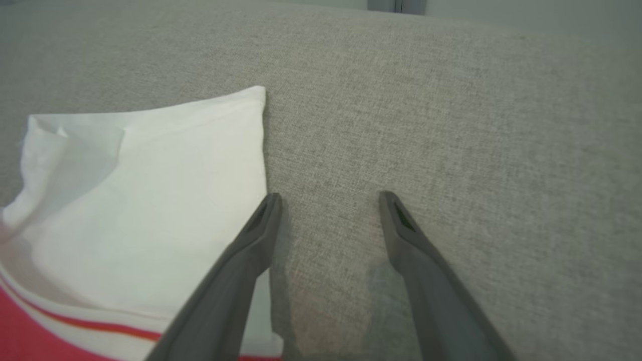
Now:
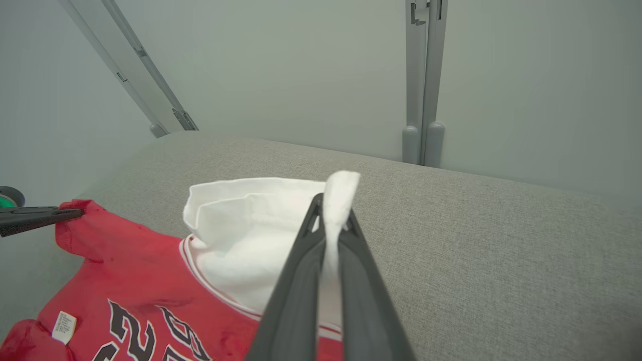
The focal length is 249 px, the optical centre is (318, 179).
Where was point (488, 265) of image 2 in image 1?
[542, 233]
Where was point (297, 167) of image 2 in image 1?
[144, 30]
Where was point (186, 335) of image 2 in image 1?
out of view
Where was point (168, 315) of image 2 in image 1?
out of view
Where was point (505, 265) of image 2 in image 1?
[581, 231]
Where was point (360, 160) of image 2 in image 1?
[269, 4]
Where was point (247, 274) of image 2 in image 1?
moved
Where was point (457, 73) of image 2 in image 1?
out of view
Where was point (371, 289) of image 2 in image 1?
on the gripper
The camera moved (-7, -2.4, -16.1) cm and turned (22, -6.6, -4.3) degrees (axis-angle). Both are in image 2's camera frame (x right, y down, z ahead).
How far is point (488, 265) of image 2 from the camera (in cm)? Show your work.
In image 1: (542, 233)
Lens distortion: too large to triangulate
Depth by eye ≈ 22.2 cm
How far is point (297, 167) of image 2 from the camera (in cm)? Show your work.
In image 1: (144, 30)
Lens distortion: small
Without the rotation = (144, 30) rotated by (-22, 6.6, 4.3) degrees = (209, 136)
Disparity in x = 209 − 297 = -88 px
Pixels from centre = 209 − 318 = -109 px
Depth = (focal length × move right − pixels from centre × move ahead) / disparity = (249 × (-7) − (-109) × (-16.1)) / (-88) = (-1743 − 1754.9) / (-88) = -3497.9 / (-88) = 39.7 cm
